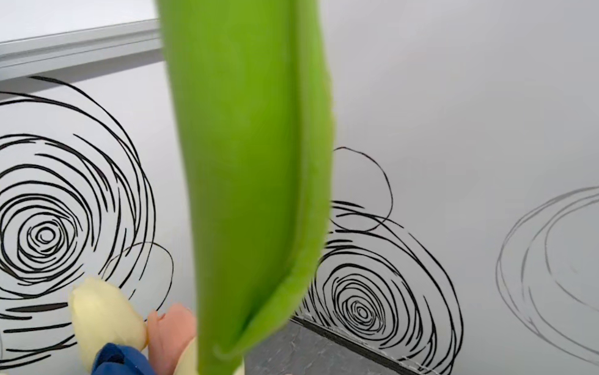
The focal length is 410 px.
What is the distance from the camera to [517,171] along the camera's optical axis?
1.476 ft

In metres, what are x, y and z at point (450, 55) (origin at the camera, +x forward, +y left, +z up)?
(0.458, -0.151, 0.121)

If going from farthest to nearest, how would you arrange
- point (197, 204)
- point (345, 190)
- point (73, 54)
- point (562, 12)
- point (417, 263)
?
1. point (345, 190)
2. point (417, 263)
3. point (73, 54)
4. point (562, 12)
5. point (197, 204)

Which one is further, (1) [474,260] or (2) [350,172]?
(2) [350,172]

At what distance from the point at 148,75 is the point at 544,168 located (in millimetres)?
462

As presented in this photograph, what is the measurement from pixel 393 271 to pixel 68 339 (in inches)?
17.56

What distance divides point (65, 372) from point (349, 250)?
426mm

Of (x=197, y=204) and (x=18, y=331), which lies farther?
(x=18, y=331)

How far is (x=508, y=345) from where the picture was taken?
1.662 ft

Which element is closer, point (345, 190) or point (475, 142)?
point (475, 142)

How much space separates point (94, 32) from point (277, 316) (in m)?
0.46

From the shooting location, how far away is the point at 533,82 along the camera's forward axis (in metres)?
0.42

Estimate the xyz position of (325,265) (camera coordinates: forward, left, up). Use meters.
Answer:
(0.659, -0.040, -0.121)

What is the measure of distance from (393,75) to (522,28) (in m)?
0.13

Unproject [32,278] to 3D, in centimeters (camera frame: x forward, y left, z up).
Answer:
(45.1, 31.5, -9.9)

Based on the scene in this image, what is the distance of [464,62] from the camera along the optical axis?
0.45m

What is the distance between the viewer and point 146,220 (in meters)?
0.56

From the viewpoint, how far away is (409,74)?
1.604 ft

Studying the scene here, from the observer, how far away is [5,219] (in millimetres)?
423

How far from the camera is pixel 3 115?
41.3 cm

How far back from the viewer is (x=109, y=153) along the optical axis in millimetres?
510

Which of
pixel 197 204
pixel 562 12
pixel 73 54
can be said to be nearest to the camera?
pixel 197 204

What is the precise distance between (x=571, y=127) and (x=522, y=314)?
0.20m
